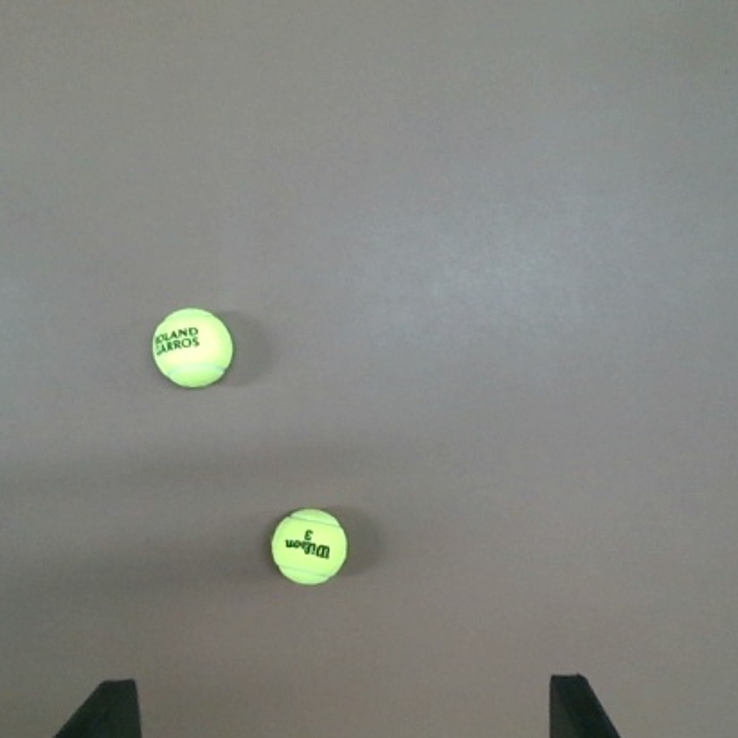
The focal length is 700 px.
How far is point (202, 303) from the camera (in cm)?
64.4
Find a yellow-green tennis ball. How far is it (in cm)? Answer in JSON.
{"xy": [193, 341], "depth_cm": 58.8}
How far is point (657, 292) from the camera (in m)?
0.646
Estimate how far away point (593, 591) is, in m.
0.684
